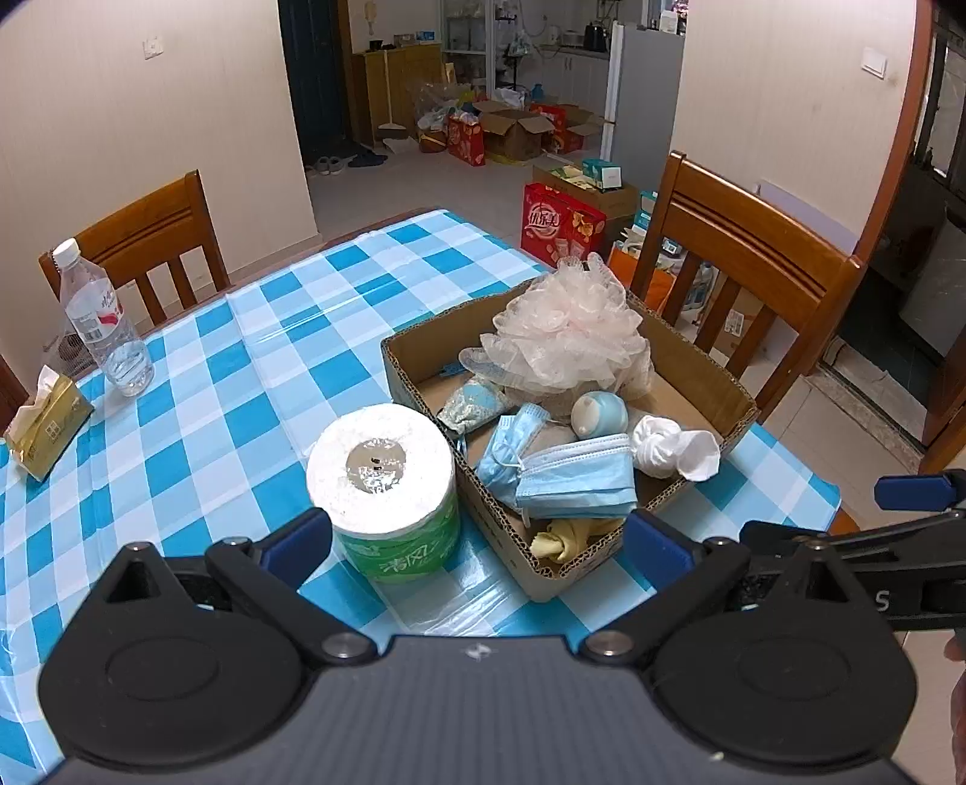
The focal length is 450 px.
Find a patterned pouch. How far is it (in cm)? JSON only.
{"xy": [473, 406], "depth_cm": 38.4}
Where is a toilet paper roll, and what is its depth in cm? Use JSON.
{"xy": [381, 477], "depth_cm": 27.4}
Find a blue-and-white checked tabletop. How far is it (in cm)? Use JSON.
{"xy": [240, 374], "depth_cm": 47.2}
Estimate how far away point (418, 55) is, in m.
2.782
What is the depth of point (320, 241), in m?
2.090
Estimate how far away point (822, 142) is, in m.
0.979
